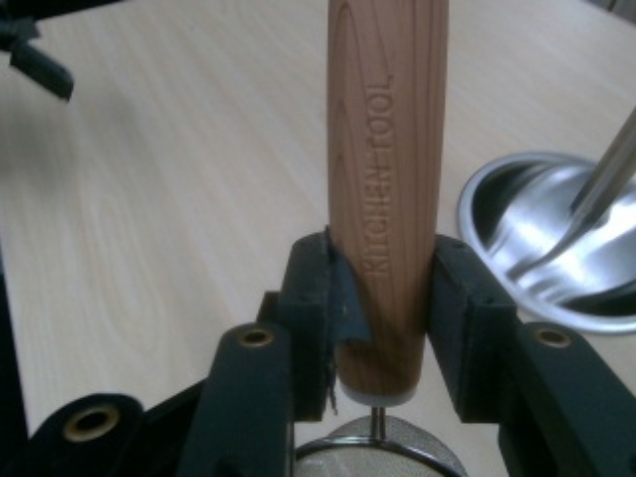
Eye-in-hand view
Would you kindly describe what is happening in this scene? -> Two dark gripper jaws are holding a brown wood-grain handle with a metal mesh strainer at its lower end. The work surface is a pale, wood-patterned table. To the right, a shiny round metal container holds a metal utensil with a long handle.
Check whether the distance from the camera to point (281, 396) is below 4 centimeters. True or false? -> False
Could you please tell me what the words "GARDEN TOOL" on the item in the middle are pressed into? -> The words actually read "KITCHEN TOOL", and they are pressed into a brown wood-grain handle.
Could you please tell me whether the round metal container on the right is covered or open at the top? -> Open at the top.
